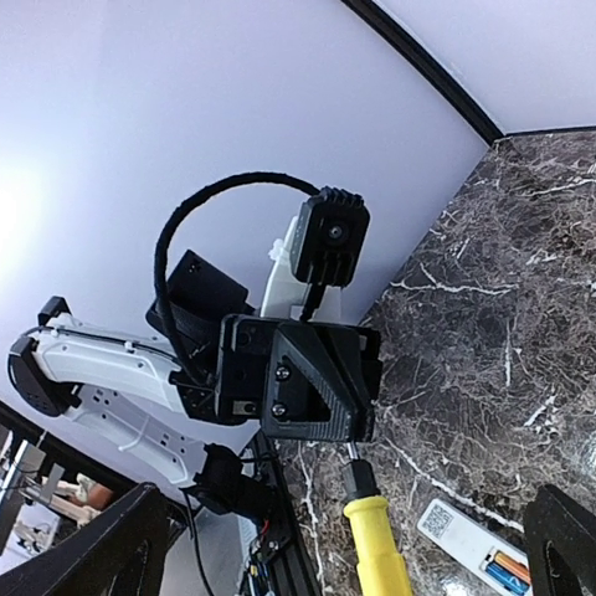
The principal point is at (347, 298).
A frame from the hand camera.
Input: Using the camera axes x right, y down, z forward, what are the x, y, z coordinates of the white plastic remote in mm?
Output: [110, 207, 295]
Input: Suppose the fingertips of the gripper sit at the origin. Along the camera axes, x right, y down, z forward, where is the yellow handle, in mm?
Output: [13, 50, 48]
